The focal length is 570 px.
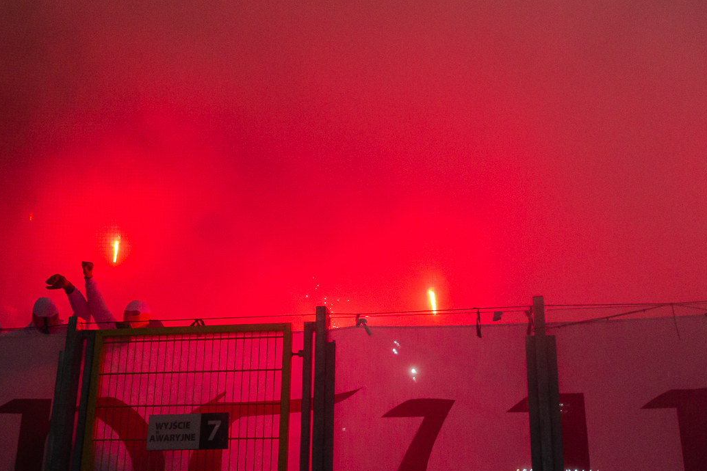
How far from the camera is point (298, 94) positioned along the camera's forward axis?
6661 millimetres

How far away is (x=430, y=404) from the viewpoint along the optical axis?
9.11ft

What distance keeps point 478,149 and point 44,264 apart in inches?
205

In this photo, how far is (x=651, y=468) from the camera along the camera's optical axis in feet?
8.31

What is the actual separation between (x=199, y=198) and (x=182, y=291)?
1.13 m

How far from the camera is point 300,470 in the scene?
2.72 meters

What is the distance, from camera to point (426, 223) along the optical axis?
6283mm

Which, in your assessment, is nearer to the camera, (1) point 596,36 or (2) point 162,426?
(2) point 162,426

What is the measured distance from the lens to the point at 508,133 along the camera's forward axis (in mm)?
6192

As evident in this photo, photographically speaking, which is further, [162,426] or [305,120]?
[305,120]

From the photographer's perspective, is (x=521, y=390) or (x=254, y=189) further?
(x=254, y=189)

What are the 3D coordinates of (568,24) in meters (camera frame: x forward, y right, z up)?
(6.15, 2.29, 2.25)

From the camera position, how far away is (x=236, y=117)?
6.78 m

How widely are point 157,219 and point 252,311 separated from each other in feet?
5.31

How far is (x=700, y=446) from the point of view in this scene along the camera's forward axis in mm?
2523

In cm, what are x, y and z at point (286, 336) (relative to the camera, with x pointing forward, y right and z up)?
(296, -35, -53)

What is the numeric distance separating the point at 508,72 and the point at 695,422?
4.55 metres

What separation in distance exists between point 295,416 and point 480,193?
3.94 metres

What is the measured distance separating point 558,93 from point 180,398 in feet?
16.4

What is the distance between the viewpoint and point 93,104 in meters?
6.88

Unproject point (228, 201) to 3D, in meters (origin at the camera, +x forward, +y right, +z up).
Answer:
(6.76, -1.50, 0.41)
